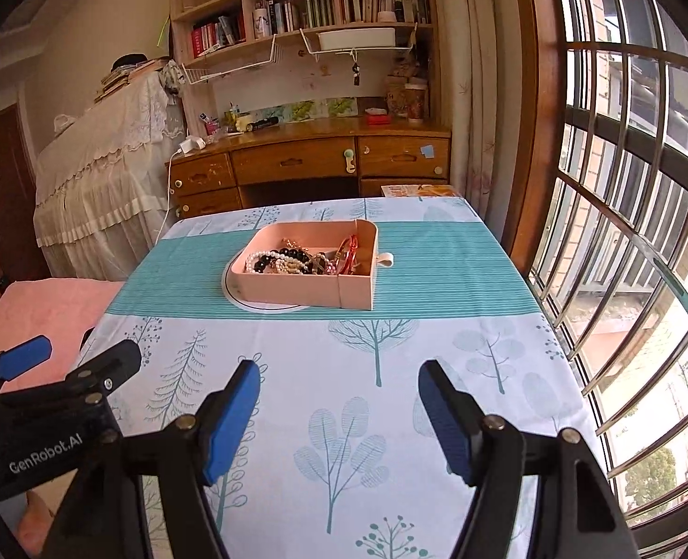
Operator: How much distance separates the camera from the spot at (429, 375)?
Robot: Maybe 10.0 cm.
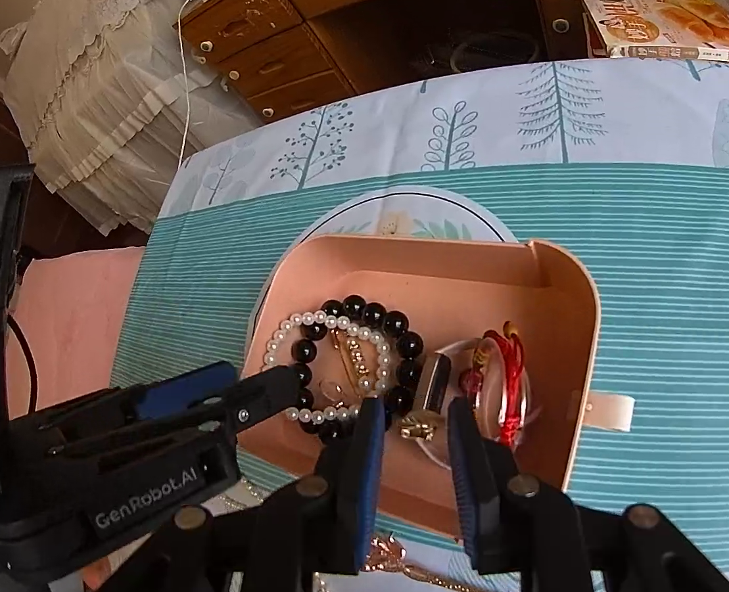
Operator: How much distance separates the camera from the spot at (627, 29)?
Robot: Maybe 34.0 cm.
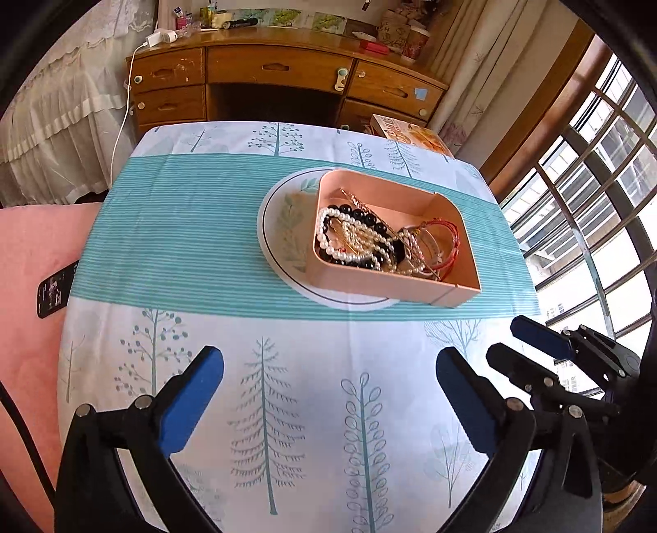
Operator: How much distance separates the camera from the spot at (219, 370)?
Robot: Maybe 10.3 cm.
